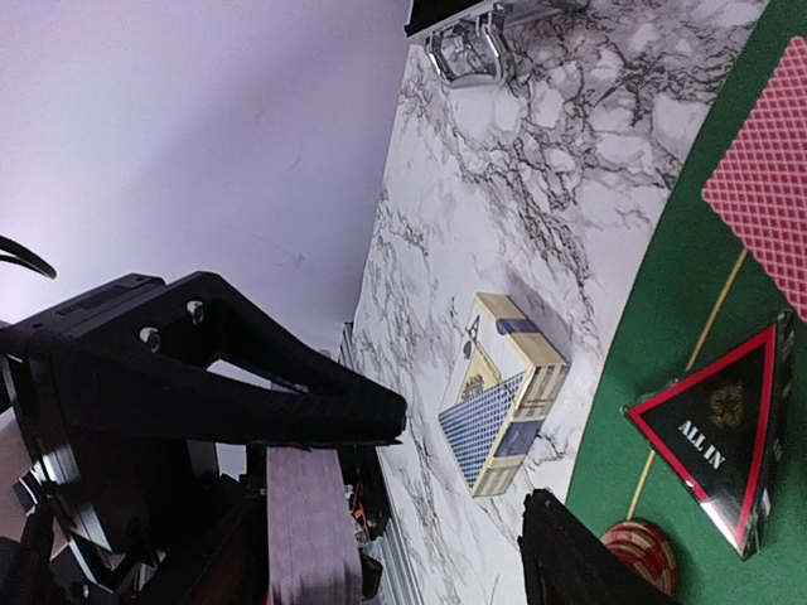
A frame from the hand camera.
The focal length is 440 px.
Question: When handing tools across in bottom-to-top image order, which of the pink-red-backed playing card near (754, 189) or the red-edged black triangular marker near (713, 422) passes over first? Return JSON.
Answer: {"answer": "the red-edged black triangular marker"}

Question: From the wrist camera's view, if the gripper slides left, is it moving toward or away from the pink-red-backed playing card near (754, 189)? Return JSON.
Answer: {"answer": "away from"}

Question: A horizontal line sweeps down the photo from the top edge. Which of the pink-red-backed playing card near (754, 189) or the red-edged black triangular marker near (713, 422) does it touch first? Return JSON.
Answer: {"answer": "the pink-red-backed playing card"}

